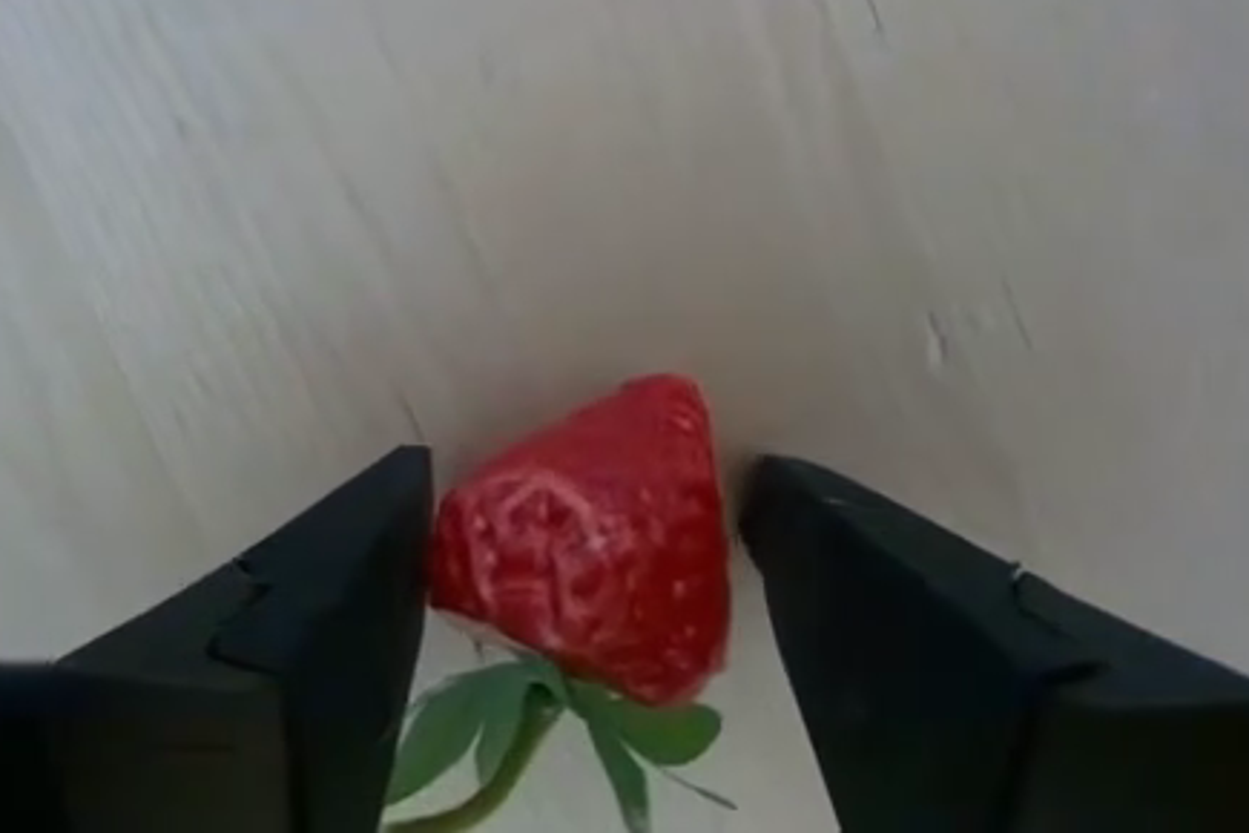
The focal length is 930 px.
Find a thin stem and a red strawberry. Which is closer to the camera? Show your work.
Thin stem: pixel (529, 731), depth ≈ 11.3 cm
Red strawberry: pixel (581, 529), depth ≈ 8.8 cm
Compare the depths: 8.8 < 11.3
Closer: red strawberry
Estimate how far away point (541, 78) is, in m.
0.11
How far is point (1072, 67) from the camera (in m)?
0.10
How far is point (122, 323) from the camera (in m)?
0.12
